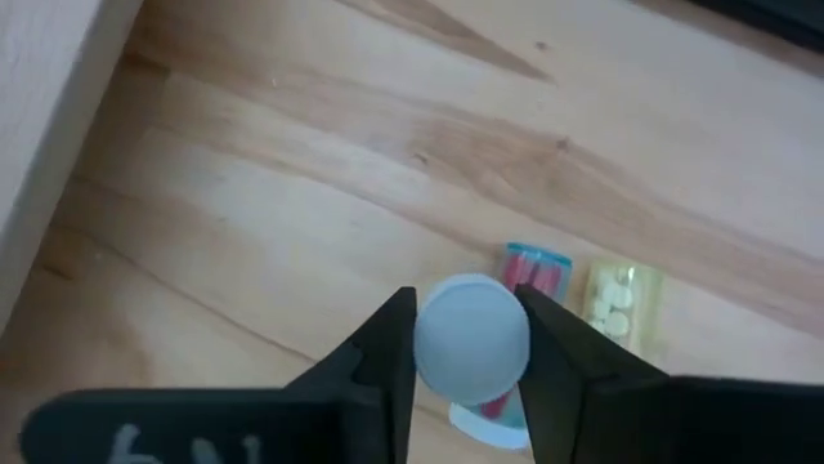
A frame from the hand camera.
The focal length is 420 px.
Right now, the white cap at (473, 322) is 0.8 inches from the gripper tips.
